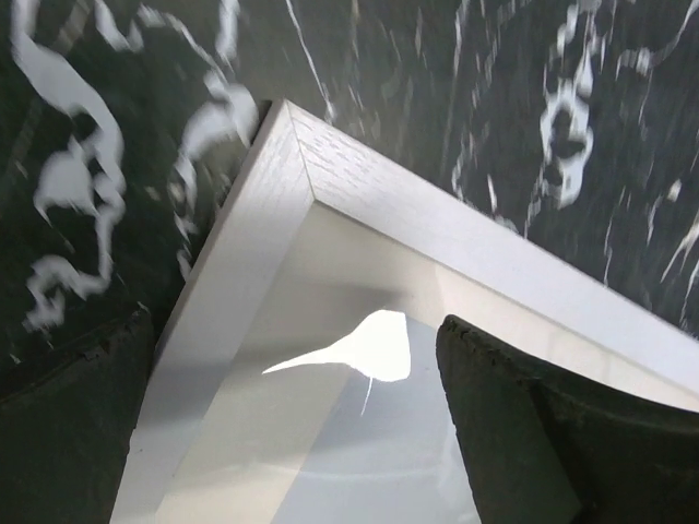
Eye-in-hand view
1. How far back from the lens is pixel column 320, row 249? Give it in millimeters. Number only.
159
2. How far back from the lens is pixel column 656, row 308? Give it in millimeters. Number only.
228
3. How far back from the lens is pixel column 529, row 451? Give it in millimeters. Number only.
93
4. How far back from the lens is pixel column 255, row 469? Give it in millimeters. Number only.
174
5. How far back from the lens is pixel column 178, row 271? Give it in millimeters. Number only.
144
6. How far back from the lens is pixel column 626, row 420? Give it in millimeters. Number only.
72
